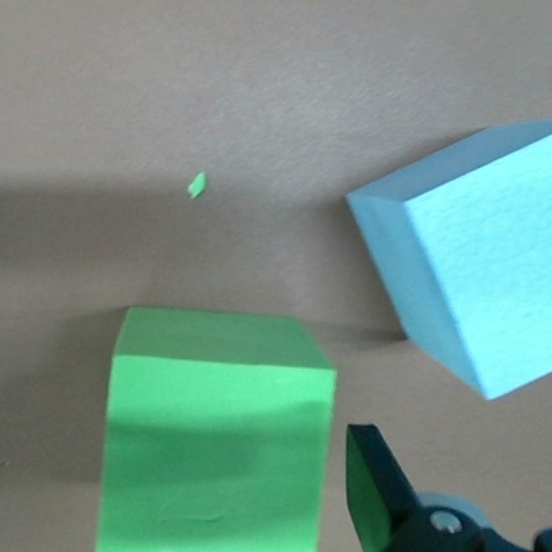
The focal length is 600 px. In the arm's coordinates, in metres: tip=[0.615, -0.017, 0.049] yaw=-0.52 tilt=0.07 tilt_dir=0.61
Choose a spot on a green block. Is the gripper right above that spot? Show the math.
Green block: pixel (216, 458)
Going straight down, the gripper lands at: (171, 438)
Error right in the picture ≈ 0.012 m
Error up in the picture ≈ -0.003 m
Picture right, in the arm's axes = (cos(yaw), sin(yaw)) = (cos(-0.52), sin(-0.52)) = (0.868, -0.497)
Picture up, in the arm's axes = (-sin(yaw), cos(yaw)) = (0.497, 0.868)
Move = error right × picture right + error up × picture up = 0.012 × (0.868, -0.497) + (-0.003) × (0.497, 0.868) = (0.009, -0.009) m
New position = tip + move = (0.615, -0.017) + (0.009, -0.009) = (0.624, -0.026) m
Length of the move = √(0.009² + (-0.009)²) = 0.013 m
Lined up (within 0.02 m)? 0.013 < 0.02, so yes
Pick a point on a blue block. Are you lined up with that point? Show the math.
Blue block: pixel (517, 252)
Going straight down, the gripper lands at: (171, 438)
Error right in the picture ≈ 0.093 m
Error up in the picture ≈ 0.050 m
Picture right, in the arm's axes = (cos(yaw), sin(yaw)) = (cos(-0.52), sin(-0.52)) = (0.868, -0.497)
Picture up, in the arm's axes = (-sin(yaw), cos(yaw)) = (0.497, 0.868)
Move = error right × picture right + error up × picture up = 0.093 × (0.868, -0.497) + 0.050 × (0.497, 0.868) = (0.106, -0.003) m
New position = tip + move = (0.615, -0.017) + (0.106, -0.003) = (0.721, -0.020) m
Length of the move = √(0.106² + (-0.003)²) = 0.106 m
Lined up (within 0.02 m)? 0.106 ≥ 0.02, so no
